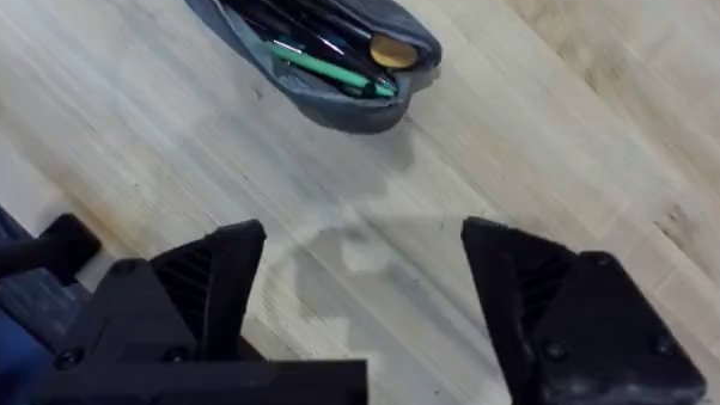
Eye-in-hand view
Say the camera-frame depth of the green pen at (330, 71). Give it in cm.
35.8
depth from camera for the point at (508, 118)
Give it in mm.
389
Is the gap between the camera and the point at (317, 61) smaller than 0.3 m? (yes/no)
no
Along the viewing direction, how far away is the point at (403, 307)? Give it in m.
0.396
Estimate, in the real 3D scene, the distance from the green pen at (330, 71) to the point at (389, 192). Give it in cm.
11.7
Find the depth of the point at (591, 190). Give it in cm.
39.0
